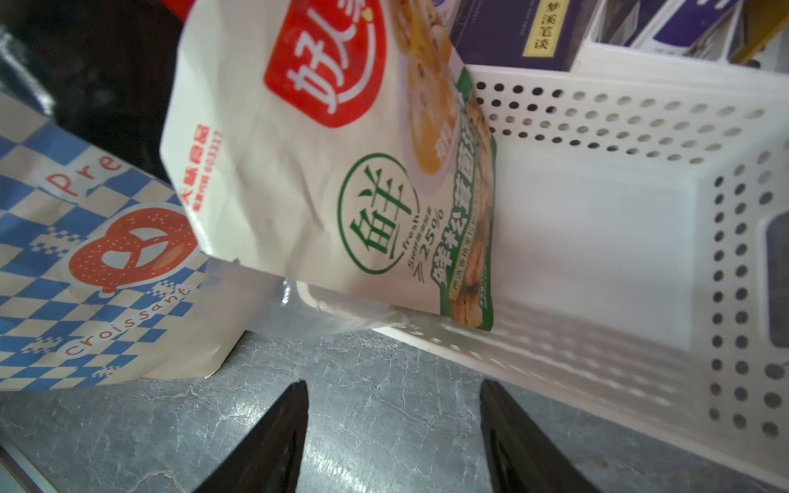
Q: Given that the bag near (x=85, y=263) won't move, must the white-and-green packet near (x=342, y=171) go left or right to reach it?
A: left
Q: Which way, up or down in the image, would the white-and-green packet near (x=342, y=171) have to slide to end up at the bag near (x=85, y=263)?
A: down
